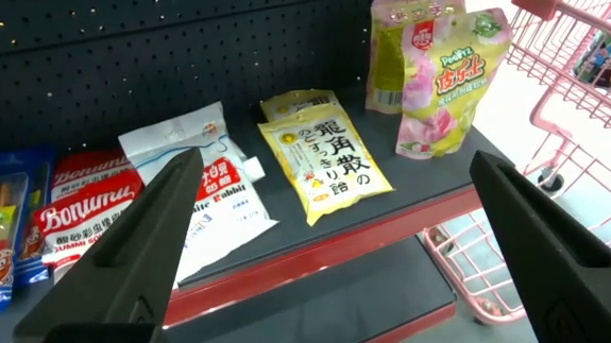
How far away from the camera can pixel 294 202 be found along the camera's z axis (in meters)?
0.47

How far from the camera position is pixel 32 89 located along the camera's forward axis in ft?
1.52

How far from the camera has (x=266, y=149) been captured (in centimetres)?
53.7

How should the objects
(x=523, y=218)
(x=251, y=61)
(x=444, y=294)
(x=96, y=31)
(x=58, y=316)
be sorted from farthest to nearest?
(x=444, y=294)
(x=251, y=61)
(x=96, y=31)
(x=523, y=218)
(x=58, y=316)

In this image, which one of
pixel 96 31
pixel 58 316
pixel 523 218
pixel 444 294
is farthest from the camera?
pixel 444 294

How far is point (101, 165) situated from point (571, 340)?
56.2cm

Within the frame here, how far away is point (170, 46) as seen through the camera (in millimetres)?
495

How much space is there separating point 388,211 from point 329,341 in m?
0.40

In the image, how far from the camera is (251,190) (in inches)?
17.94

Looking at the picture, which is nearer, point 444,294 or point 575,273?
point 575,273

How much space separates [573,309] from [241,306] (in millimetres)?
771

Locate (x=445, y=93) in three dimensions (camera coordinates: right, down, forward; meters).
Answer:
(0.191, -0.105, 0.471)

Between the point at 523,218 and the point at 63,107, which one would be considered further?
the point at 63,107

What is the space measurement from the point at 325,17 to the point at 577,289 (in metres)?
0.55

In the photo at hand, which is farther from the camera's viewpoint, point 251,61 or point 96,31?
point 251,61

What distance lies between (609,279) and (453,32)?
448 millimetres

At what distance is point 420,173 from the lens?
20.36 inches

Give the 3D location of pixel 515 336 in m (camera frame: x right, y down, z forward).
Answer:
(0.524, 0.410, 0.844)

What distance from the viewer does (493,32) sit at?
1.515 ft

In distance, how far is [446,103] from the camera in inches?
18.83

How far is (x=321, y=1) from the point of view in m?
0.53

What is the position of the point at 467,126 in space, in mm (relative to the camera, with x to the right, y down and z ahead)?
(243, -67, 518)

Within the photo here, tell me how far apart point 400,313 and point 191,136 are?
1.919ft
